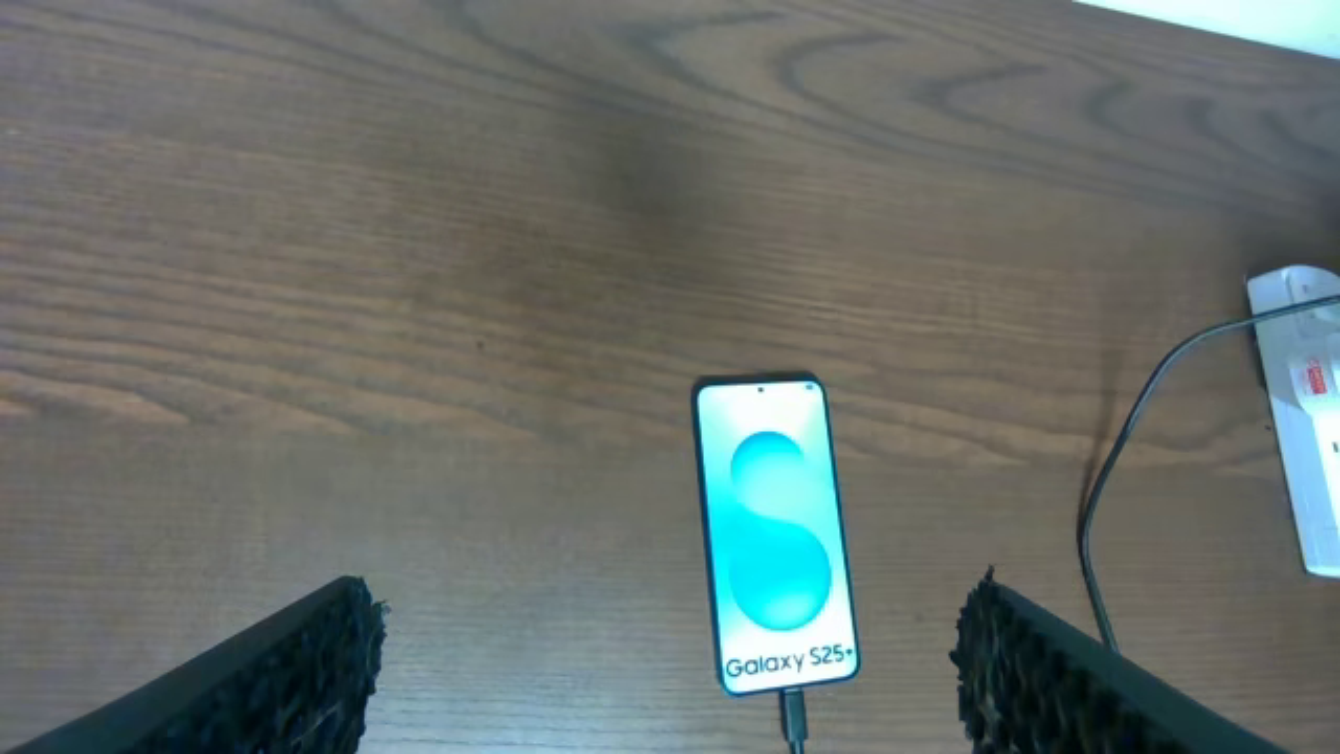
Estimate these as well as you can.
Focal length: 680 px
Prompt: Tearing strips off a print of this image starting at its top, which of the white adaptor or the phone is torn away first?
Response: the white adaptor

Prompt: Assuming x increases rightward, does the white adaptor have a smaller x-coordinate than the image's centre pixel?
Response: no

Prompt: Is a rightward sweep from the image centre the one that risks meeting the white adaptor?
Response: yes

